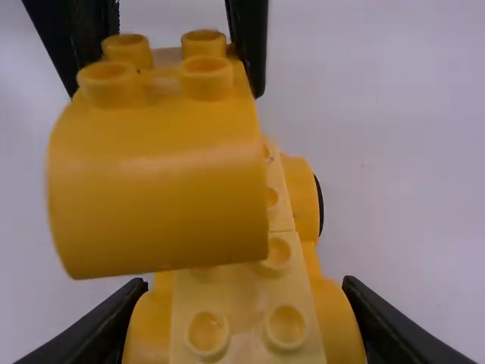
Could you estimate how far the curved yellow block at pixel (298, 174) is from the fingertips of the gripper? Measure in millimetres. Number only.
Answer: 42
